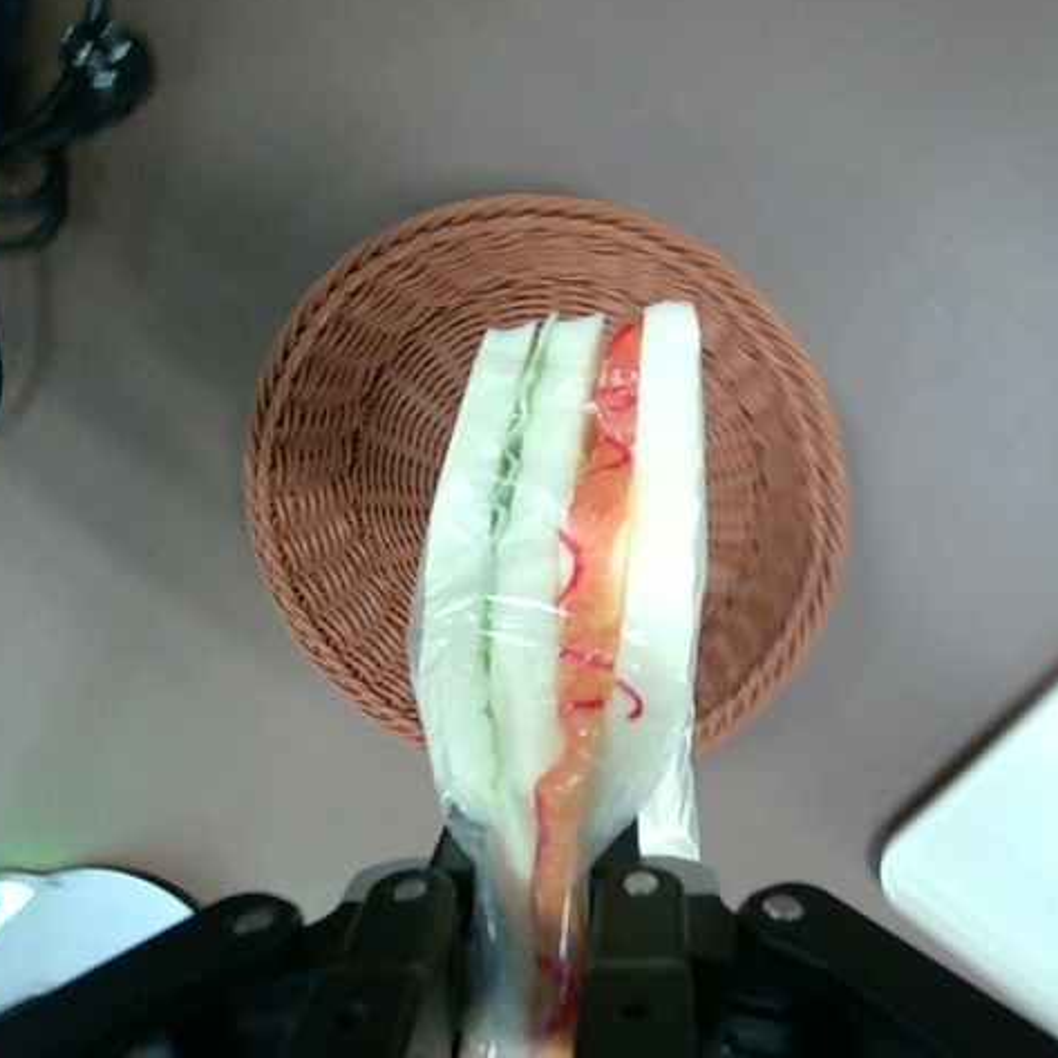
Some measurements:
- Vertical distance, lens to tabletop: 0.450m
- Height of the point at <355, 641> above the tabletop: 0.043m
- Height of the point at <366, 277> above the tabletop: 0.057m
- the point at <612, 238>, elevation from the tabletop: 0.057m
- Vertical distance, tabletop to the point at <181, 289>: 0.000m
